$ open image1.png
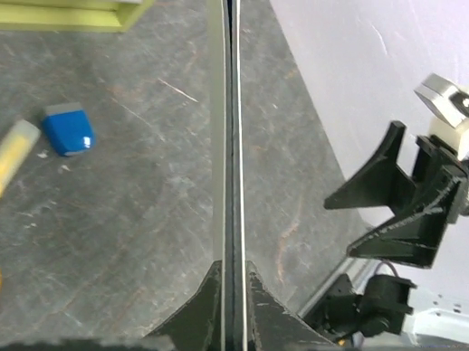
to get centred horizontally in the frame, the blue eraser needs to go right.
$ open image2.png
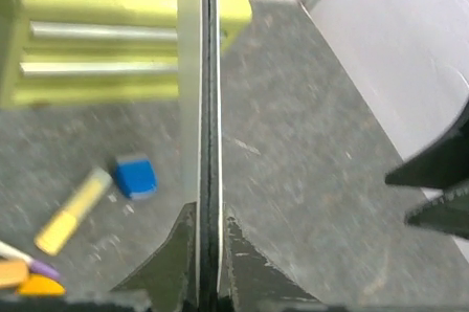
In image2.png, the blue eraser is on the left.
